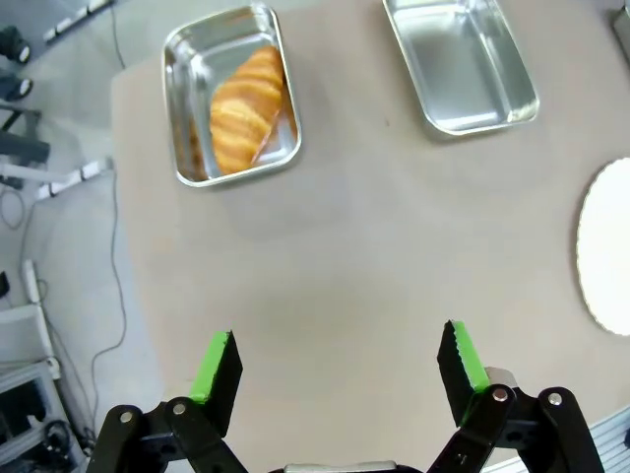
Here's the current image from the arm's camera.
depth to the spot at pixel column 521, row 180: 0.341m
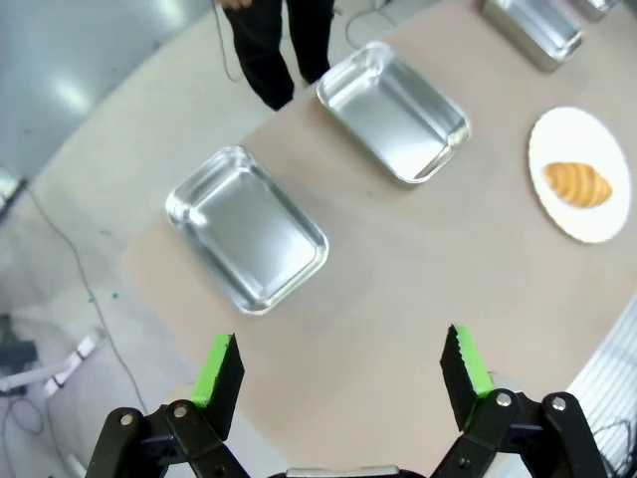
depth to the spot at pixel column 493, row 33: 0.492m
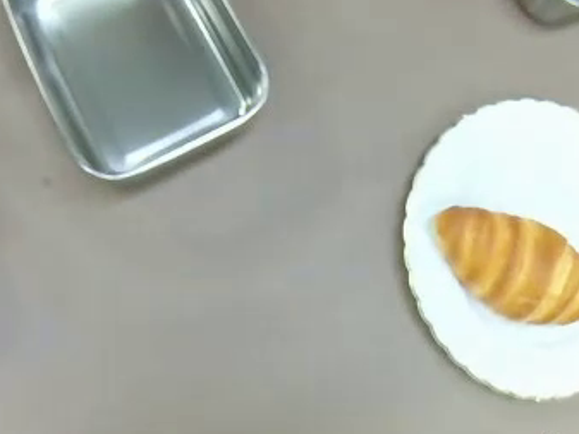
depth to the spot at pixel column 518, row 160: 0.440m
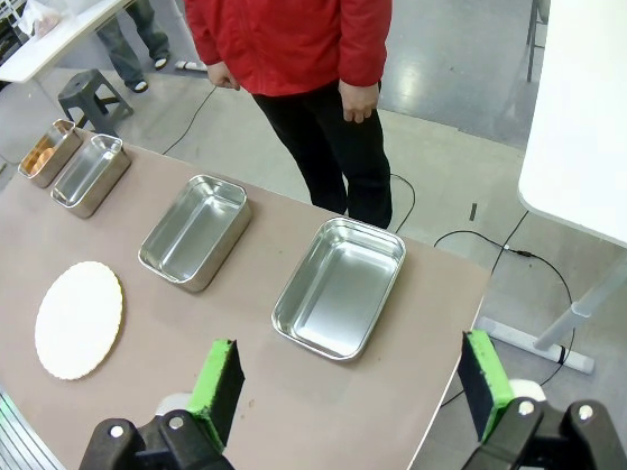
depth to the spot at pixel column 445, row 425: 1.213m
